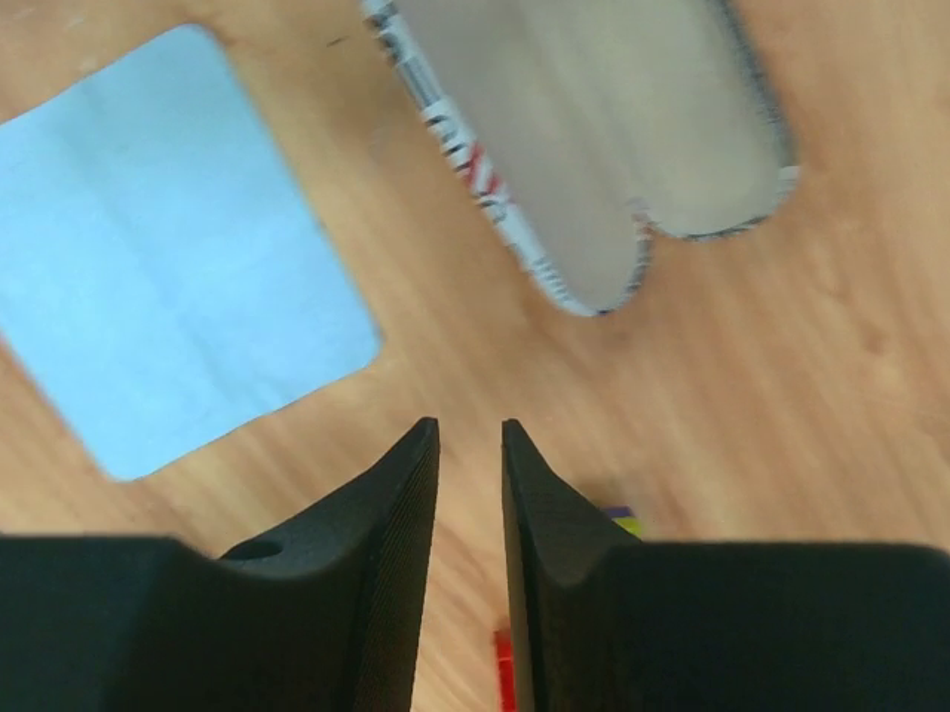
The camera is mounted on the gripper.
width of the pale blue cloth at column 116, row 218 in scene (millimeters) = 136
